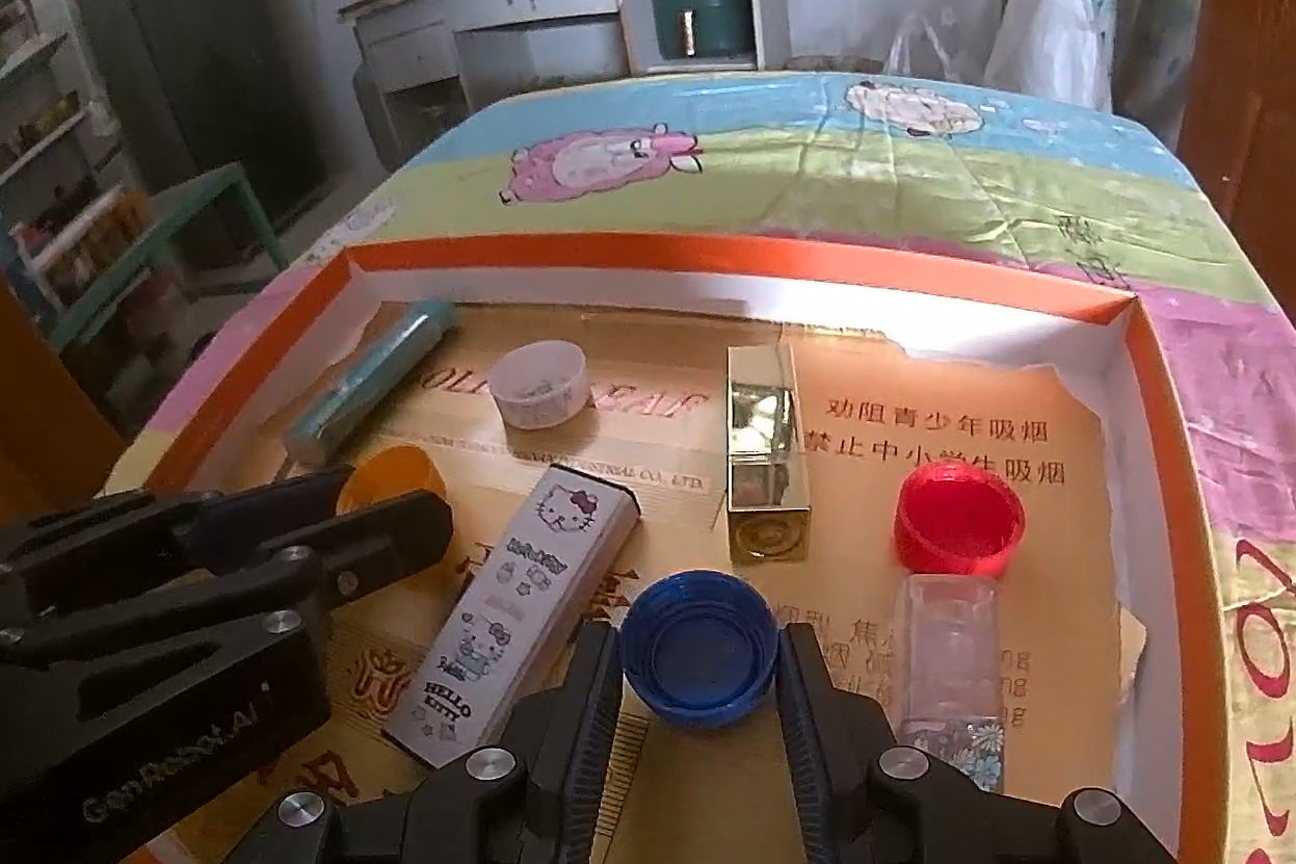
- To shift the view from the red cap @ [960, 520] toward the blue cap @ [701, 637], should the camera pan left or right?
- left
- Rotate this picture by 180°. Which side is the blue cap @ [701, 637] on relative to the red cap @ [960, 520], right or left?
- right
